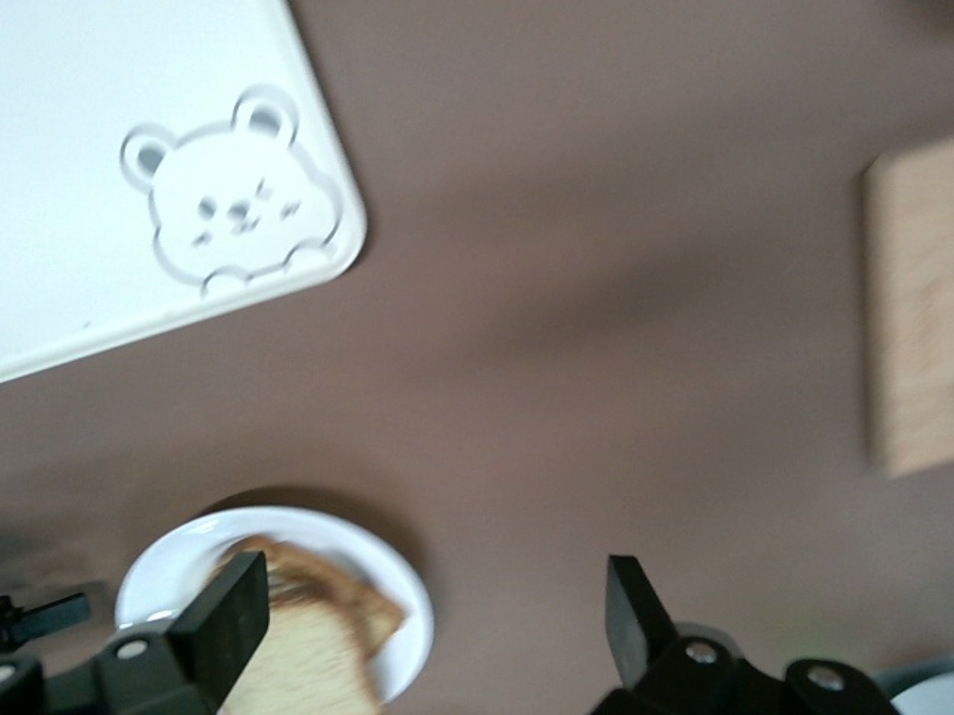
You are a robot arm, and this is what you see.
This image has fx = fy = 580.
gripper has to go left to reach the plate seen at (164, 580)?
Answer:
yes
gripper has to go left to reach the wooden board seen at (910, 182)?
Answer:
no
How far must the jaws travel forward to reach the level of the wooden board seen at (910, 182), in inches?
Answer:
8.3 in or so.
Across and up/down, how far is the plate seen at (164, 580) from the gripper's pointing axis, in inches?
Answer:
It's 8.4 in left and 5.0 in down.
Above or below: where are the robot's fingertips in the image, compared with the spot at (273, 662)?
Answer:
In the image, the robot's fingertips are above the spot at (273, 662).
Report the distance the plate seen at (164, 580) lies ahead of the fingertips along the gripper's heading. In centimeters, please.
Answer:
Approximately 23.5 cm.
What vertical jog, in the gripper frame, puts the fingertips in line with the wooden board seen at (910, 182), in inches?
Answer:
It's 5.8 in up in the gripper's frame.
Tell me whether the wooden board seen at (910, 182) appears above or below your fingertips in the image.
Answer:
In the image, the wooden board seen at (910, 182) is above the fingertips.
